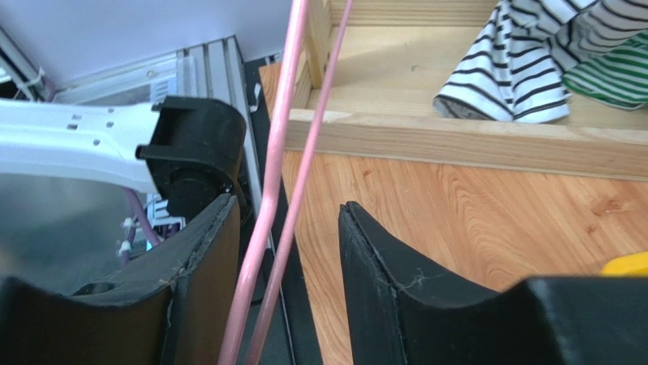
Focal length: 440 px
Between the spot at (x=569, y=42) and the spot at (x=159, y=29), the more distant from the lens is the spot at (x=159, y=29).
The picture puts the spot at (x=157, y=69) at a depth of 61 centimetres.
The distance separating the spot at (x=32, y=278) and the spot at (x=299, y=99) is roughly 35 centimetres.
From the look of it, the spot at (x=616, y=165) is 42 centimetres from the camera.
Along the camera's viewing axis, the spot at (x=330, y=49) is 54 centimetres out.
